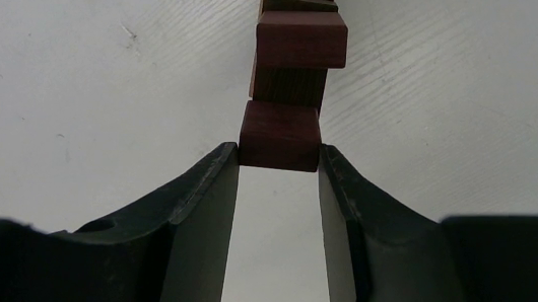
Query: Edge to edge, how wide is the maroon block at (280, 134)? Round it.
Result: Somewhere near 3 centimeters.
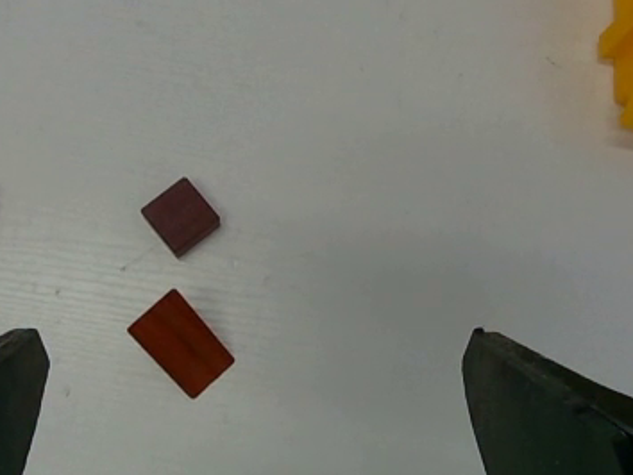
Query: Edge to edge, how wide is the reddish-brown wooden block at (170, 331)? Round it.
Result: Somewhere near 3 centimeters.
